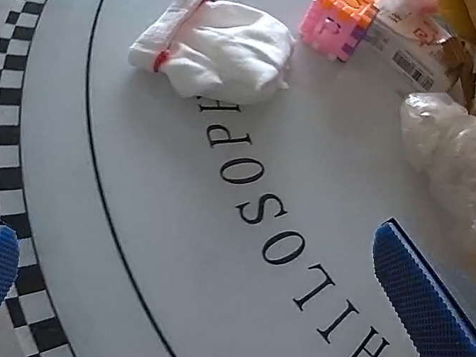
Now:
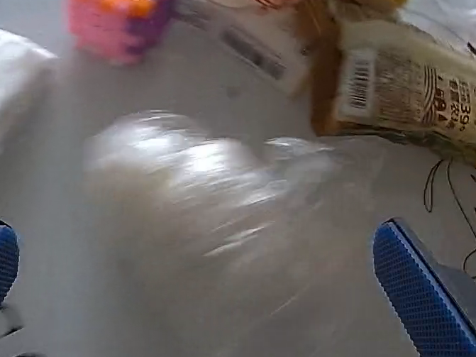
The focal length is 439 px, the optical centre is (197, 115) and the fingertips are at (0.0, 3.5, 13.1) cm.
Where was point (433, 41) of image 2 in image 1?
out of view
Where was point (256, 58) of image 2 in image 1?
[415, 74]
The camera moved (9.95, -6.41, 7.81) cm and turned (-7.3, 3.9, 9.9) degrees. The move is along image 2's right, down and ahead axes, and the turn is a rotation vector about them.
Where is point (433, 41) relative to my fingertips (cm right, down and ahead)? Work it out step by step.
Match in image 1: out of view, so can't triangulate
Depth by eye ≈ 18.2 cm
Right of the camera ≈ 11.0 cm
Down from the camera ≈ -3.5 cm
From the fingertips = (right, down, depth) − fingertips = (11.0, -3.5, 18.2) − (0.0, 3.5, 13.1) = (11.0, -7.0, 5.1) cm
Would closing now pinch that exact spot? no
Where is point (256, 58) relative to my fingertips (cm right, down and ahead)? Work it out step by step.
Match in image 1: (415, 74)
Lens distortion: too large to triangulate
Depth by eye ≈ 21.8 cm
Right of the camera = (x − centre x) × depth ÷ focal length = (256 − 197) × 21.8 ÷ 439 = 2.9 cm
Down from the camera = (y − centre y) × depth ÷ focal length = (58 − 115) × 21.8 ÷ 439 = -2.8 cm
From the fingertips = (right, down, depth) − fingertips = (2.9, -2.8, 21.8) − (0.0, 3.5, 13.1) = (2.9, -6.3, 8.7) cm
Would closing now pinch that exact spot? no
